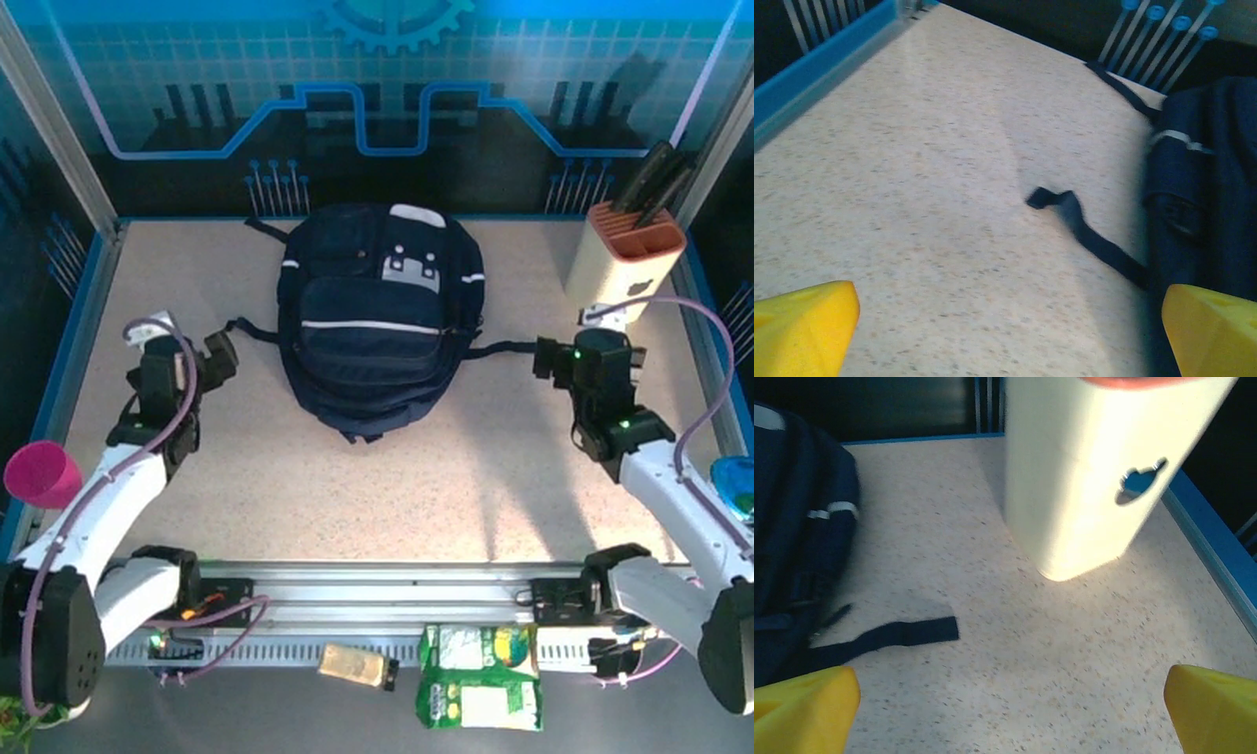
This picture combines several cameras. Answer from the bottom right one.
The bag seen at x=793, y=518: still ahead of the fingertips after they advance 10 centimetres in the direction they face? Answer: yes
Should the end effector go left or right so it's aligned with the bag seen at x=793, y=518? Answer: left
